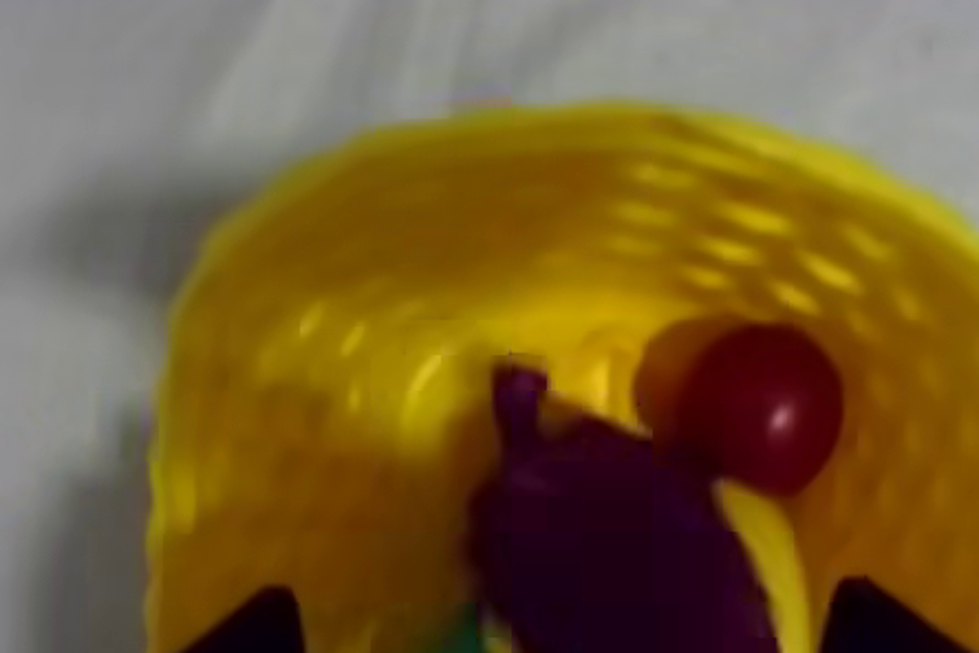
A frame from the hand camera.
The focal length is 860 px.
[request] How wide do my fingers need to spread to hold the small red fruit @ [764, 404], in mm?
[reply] 48 millimeters.
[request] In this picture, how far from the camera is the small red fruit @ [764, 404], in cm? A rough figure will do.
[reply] 23 centimeters.
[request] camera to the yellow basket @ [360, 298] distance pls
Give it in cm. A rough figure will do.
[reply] 22 centimeters.
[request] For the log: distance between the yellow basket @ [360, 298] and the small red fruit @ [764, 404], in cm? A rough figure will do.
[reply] 11 centimeters.
